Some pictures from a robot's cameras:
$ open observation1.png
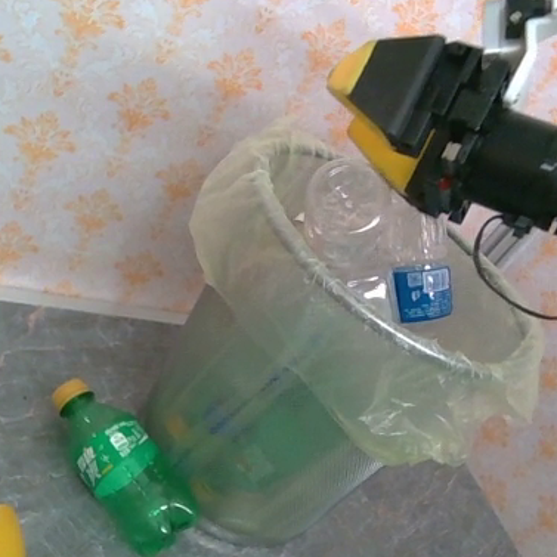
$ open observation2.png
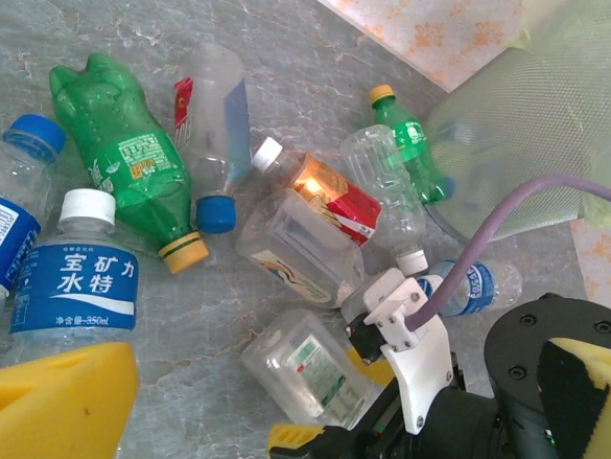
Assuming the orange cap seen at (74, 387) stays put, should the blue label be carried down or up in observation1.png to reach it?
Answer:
Down.
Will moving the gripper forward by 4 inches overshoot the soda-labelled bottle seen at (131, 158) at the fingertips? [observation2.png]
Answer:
No.
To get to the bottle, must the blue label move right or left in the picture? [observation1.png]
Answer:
Left.
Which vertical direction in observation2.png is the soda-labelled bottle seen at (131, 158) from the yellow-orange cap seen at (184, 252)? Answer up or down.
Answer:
Up.
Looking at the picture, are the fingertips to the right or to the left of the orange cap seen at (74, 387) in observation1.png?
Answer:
Right.
